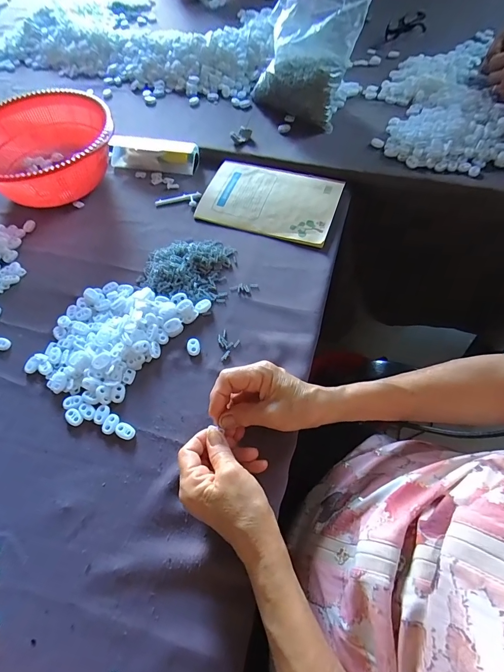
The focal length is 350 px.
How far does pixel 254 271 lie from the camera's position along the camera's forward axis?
1.634 ft

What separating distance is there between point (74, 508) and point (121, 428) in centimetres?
8.7

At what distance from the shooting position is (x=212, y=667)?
264 mm

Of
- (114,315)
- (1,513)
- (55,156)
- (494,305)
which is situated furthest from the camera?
(494,305)

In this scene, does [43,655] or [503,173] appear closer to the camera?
[43,655]

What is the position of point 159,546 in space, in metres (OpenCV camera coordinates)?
(-0.086, 0.197, 0.310)

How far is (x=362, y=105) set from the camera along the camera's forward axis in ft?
2.32

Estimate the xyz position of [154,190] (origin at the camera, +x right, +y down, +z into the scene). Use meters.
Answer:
(-0.168, -0.247, 0.603)

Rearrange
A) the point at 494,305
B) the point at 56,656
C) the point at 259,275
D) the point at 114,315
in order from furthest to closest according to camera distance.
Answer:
1. the point at 494,305
2. the point at 259,275
3. the point at 114,315
4. the point at 56,656

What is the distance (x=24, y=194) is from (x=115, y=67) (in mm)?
459

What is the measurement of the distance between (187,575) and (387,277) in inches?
27.96

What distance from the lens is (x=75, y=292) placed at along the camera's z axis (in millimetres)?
481

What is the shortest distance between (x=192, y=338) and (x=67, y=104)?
51.4cm

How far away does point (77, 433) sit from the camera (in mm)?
370

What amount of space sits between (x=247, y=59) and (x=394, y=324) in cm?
69.0

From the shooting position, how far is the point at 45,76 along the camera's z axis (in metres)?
0.84

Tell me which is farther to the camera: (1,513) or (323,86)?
(323,86)

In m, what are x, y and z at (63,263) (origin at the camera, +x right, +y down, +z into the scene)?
(-0.283, -0.107, 0.514)

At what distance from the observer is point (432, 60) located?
72.4 centimetres

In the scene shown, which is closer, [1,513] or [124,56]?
[1,513]

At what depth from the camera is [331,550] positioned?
300 millimetres

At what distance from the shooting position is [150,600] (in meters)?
0.29

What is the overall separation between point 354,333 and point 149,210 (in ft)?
1.95
